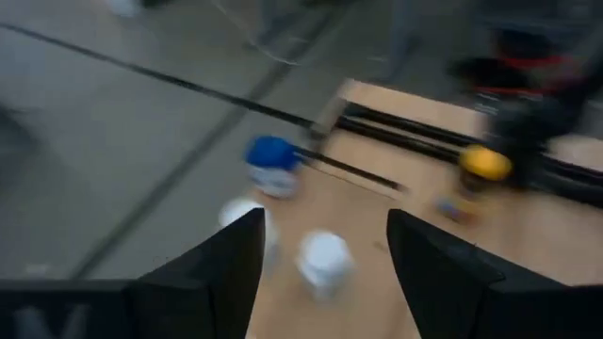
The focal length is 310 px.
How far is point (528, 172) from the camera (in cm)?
55.3
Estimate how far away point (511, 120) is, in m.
0.509
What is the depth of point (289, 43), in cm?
263.4
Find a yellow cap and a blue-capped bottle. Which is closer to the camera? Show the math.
Yellow cap: at (484, 163), depth ≈ 46.1 cm
Blue-capped bottle: at (270, 158), depth ≈ 37.0 cm
Compare the depths: 37.0 < 46.1
Closer: blue-capped bottle
